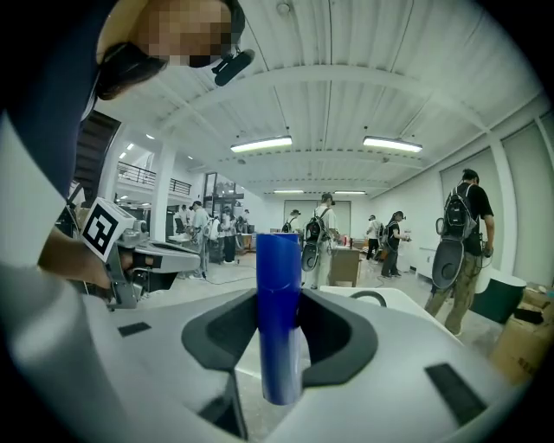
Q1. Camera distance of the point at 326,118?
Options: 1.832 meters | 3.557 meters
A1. 1.832 meters

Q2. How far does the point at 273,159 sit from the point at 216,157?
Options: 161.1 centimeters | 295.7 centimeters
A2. 161.1 centimeters

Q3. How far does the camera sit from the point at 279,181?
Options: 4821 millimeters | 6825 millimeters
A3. 4821 millimeters

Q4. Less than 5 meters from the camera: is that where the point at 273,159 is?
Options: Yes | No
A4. Yes

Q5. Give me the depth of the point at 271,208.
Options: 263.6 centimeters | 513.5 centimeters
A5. 513.5 centimeters

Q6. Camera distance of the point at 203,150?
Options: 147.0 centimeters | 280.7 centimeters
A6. 280.7 centimeters

